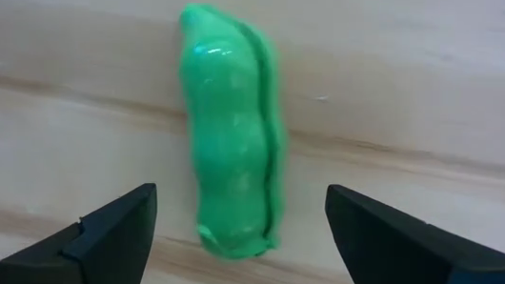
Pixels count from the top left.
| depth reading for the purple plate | purple plate not visible |
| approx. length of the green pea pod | 0.093 m |
